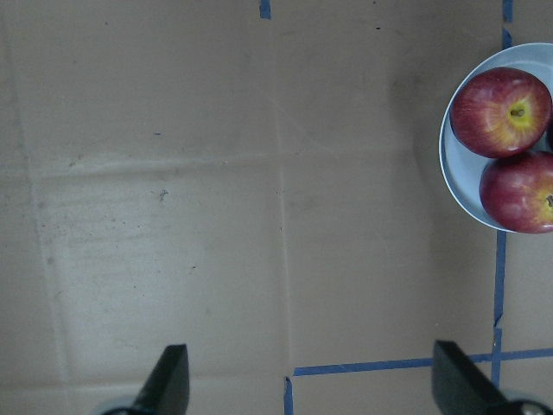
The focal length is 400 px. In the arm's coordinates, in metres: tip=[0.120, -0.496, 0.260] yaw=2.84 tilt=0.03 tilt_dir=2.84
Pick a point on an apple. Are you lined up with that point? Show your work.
Apple: pixel (499, 114)
Going straight down, the gripper lands at: (284, 238)
Error right in the picture ≈ 0.180 m
Error up in the picture ≈ 0.115 m
Picture right, in the arm's axes = (cos(yaw), sin(yaw)) = (cos(2.84), sin(2.84)) = (-0.955, 0.297)
Picture up, in the arm's axes = (-sin(yaw), cos(yaw)) = (-0.297, -0.955)
Move = error right · picture right + error up · picture up = 0.180 · (-0.955, 0.297) + 0.115 · (-0.297, -0.955) = (-0.206, -0.056) m
Target = tip + move = (0.120, -0.496) + (-0.206, -0.056) = (-0.086, -0.552) m
Distance to move = √((-0.206)² + (-0.056)²) = 0.213 m
Lined up (within 0.02 m)? 0.213 ≥ 0.02, so no
